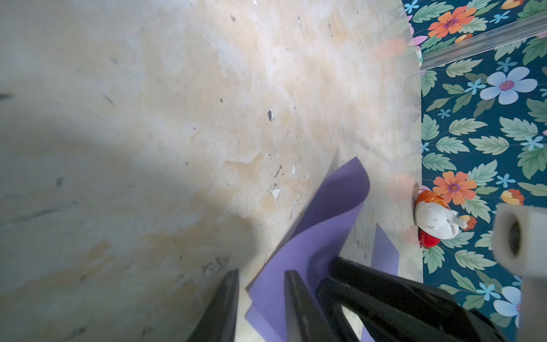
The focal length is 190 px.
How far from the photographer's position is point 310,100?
155 millimetres

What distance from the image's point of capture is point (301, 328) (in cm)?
6.5

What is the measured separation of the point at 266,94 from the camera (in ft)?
0.398

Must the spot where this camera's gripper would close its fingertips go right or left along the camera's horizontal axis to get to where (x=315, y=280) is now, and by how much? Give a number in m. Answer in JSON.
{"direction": "right", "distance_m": 0.038}

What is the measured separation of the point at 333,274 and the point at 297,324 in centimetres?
9.7

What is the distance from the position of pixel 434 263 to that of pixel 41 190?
0.792m

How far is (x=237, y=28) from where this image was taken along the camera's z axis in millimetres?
108

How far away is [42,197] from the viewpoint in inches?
2.25

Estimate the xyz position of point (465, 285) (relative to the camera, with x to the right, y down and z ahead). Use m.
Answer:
(0.538, 0.284, 0.512)

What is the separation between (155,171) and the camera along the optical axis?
0.255 ft

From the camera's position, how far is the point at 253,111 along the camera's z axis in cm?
11.4

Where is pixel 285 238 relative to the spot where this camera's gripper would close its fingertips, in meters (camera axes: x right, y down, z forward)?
(0.013, -0.008, 0.034)

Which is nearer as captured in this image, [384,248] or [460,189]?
[384,248]

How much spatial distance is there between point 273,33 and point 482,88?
0.717 metres

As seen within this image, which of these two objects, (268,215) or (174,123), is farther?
(268,215)

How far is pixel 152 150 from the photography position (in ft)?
0.254

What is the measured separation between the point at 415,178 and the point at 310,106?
1.519 feet

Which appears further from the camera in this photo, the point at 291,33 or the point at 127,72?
the point at 291,33

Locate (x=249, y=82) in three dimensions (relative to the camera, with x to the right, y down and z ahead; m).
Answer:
(-0.010, -0.049, 0.112)

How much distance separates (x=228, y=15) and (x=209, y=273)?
0.126m

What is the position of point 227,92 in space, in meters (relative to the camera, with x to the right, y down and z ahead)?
(-0.020, -0.040, 0.102)

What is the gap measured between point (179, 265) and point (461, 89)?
80.4 centimetres

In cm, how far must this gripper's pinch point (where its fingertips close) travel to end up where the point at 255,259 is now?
1.7

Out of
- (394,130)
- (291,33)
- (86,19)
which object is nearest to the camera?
(86,19)

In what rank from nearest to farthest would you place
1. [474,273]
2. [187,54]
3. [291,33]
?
[187,54], [291,33], [474,273]

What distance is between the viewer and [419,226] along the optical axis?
441mm

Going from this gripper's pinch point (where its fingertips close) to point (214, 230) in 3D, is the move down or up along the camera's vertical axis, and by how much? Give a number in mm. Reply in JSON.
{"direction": "up", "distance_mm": 24}
